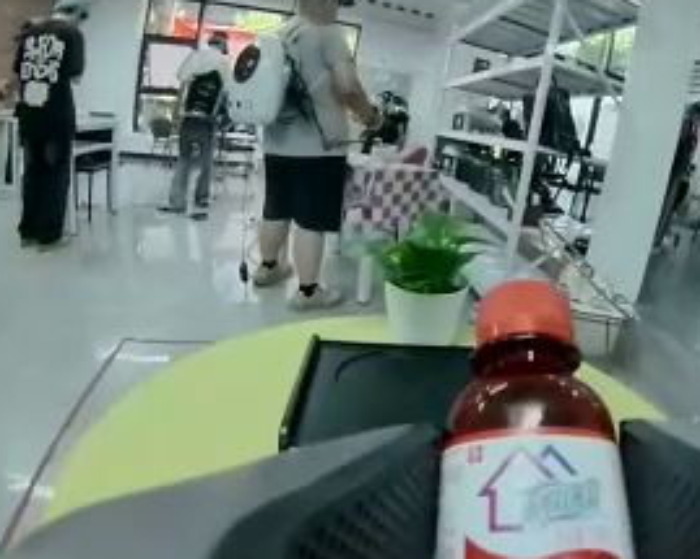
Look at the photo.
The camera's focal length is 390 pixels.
Query: How far off is the bottle @ (537, 555) from whoever took this picture, in centimeters? Answer in a sentence.
Result: The bottle @ (537, 555) is at a depth of 6.3 cm.
Query: Assess if point (597, 495) is at a larger distance from the camera than the box @ (357, 386). Return a boolean.
Result: false
Query: What's the depth to point (251, 113), in centimeters? Answer in a sentence.
Result: Looking through the camera, point (251, 113) is about 164.2 cm away.
Query: How far are the bottle @ (537, 555) and the box @ (357, 386) from each other, in centimeters? Answer in a sentence.
Result: A string stretched from the bottle @ (537, 555) to the box @ (357, 386) would measure 27.9 cm.
